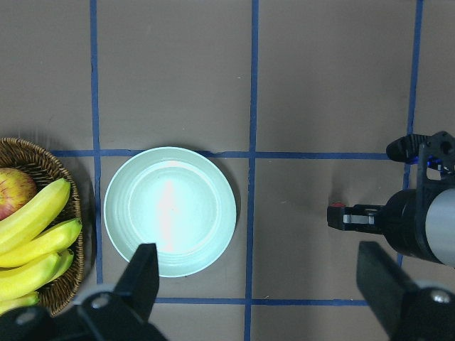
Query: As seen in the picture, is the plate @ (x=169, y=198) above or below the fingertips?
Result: above
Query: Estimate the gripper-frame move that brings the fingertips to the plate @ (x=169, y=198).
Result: 118 millimetres to the left, then 79 millimetres down, then 344 millimetres forward
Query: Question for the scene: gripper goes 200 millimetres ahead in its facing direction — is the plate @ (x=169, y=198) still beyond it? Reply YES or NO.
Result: YES
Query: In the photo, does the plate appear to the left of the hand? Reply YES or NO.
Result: YES
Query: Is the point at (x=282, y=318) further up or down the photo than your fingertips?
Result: down
